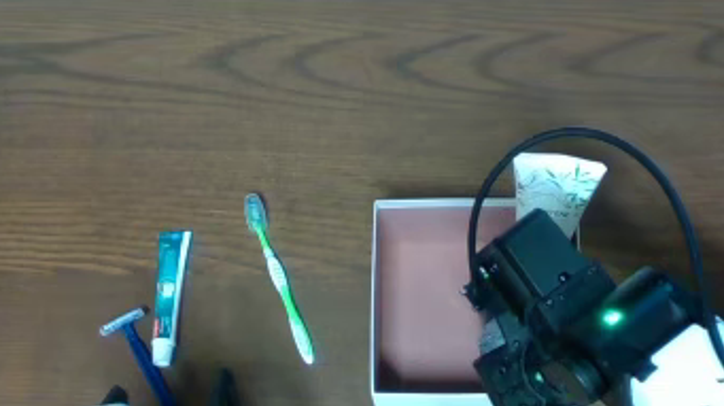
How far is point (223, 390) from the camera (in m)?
0.73
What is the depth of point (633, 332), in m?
0.54
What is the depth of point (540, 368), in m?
0.68
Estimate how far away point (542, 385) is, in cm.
68.6
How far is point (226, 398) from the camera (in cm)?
72.8
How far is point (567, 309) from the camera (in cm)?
60.8
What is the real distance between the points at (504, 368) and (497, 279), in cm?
10.4
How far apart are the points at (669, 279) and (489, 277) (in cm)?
12.9
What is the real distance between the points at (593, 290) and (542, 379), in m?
0.09
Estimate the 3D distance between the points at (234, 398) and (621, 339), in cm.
33.2
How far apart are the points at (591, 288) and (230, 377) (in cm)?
29.7
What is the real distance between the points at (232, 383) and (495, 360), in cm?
20.4
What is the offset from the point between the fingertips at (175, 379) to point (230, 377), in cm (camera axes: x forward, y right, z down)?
-1.7, 4.7, -0.2
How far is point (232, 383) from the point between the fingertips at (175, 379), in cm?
5.2
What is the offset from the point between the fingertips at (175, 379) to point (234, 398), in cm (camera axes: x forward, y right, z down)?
-1.9, 5.1, 1.4
